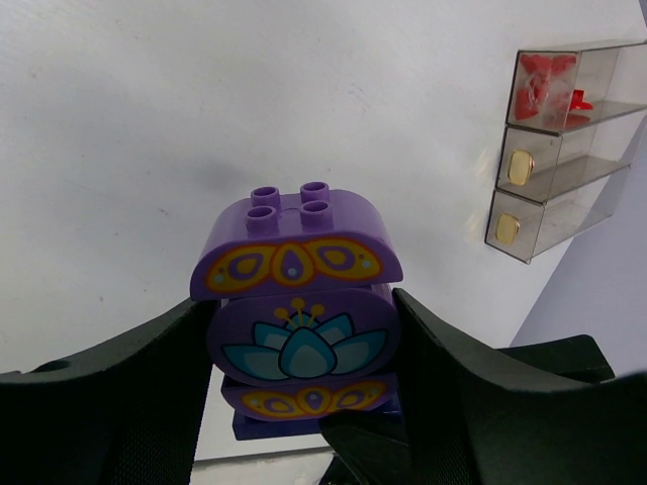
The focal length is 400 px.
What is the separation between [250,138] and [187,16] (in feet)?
0.284

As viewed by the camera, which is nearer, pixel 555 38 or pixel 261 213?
pixel 261 213

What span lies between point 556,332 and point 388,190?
51.8 cm

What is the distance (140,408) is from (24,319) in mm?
240

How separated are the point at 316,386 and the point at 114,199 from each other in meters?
0.201

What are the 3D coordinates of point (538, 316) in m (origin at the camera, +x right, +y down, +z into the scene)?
(0.405, 0.134, 0.735)

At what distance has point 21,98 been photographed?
0.704 feet

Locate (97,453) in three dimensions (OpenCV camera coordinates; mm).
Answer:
(-39, 36, 68)

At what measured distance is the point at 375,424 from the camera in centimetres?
13.9

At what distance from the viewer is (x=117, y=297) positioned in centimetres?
28.8

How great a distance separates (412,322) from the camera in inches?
4.39

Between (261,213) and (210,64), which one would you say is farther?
(210,64)

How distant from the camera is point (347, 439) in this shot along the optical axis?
142 mm

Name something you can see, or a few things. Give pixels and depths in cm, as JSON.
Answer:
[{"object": "bench", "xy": [153, 121], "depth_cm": 25.5}]

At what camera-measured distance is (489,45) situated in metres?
0.389

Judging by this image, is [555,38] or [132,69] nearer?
[132,69]

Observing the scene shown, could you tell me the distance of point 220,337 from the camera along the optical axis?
122 millimetres

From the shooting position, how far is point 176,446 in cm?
10.2
